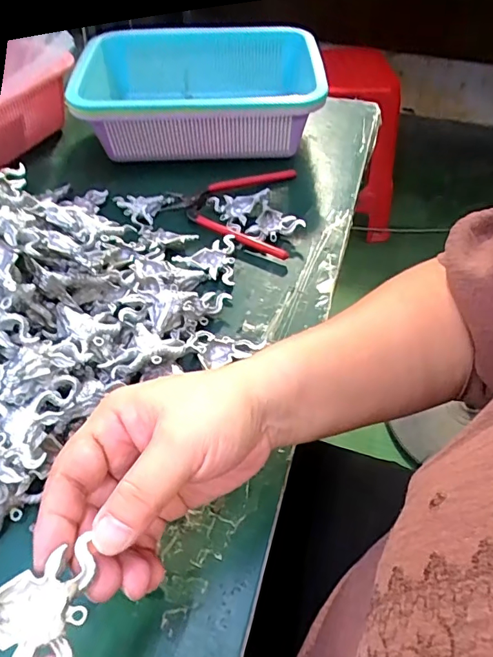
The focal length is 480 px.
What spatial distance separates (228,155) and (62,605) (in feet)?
1.49

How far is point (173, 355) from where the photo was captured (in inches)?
12.88

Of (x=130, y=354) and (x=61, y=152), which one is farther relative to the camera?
(x=61, y=152)

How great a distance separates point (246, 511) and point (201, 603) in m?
0.06

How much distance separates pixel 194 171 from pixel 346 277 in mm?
873

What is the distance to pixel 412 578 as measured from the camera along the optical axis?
6.73 inches

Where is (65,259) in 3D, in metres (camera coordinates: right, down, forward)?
(-0.131, -0.050, 0.347)

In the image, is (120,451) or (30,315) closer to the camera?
(120,451)

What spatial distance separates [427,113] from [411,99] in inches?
6.58

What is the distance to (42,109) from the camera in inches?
20.65

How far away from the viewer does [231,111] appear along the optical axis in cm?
46.5

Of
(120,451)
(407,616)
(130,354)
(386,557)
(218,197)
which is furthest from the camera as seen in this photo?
(218,197)

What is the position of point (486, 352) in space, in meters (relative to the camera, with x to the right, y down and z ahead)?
(0.142, 0.014, 0.285)

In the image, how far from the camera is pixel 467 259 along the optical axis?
29.8cm

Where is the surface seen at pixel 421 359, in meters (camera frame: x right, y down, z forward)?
(0.106, 0.019, 0.293)

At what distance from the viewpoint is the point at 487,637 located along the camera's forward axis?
0.14 m

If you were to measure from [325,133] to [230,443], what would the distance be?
467mm

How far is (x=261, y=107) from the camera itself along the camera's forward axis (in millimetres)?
461

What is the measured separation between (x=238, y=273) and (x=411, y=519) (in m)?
0.27

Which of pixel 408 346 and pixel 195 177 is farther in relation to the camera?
pixel 195 177

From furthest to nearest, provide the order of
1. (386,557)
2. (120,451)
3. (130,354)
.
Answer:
(130,354), (120,451), (386,557)

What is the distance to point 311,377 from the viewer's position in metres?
0.26

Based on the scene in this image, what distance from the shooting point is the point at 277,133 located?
1.626 feet
